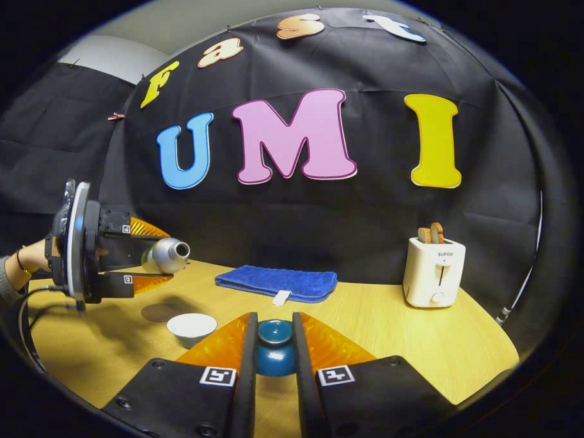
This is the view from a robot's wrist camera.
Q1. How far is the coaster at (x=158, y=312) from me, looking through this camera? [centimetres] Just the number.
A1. 33.1

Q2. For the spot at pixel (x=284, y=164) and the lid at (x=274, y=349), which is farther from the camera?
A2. spot at pixel (x=284, y=164)

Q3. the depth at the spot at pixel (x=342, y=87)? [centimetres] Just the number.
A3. 46.6

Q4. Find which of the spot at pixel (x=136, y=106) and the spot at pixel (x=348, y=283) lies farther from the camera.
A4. spot at pixel (x=136, y=106)

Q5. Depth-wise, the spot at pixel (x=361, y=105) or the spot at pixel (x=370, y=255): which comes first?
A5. spot at pixel (x=361, y=105)

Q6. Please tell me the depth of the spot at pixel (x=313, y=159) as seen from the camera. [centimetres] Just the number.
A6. 54.6

